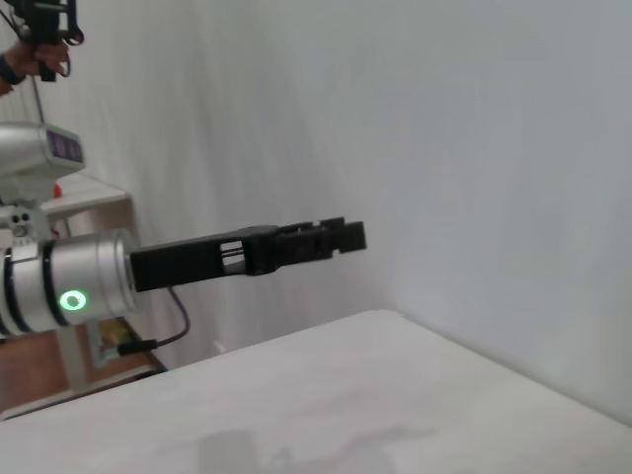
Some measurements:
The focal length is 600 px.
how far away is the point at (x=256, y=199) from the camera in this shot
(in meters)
The depth is 1.184m.
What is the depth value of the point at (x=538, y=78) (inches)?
Roughly 21.9in from the viewpoint.
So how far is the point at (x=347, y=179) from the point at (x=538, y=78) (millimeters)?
Best guess: 370mm.
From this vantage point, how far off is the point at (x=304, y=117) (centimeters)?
The point at (x=304, y=117) sits about 94.8cm away.
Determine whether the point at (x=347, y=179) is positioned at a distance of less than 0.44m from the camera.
No.
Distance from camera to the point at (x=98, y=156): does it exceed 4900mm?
No.
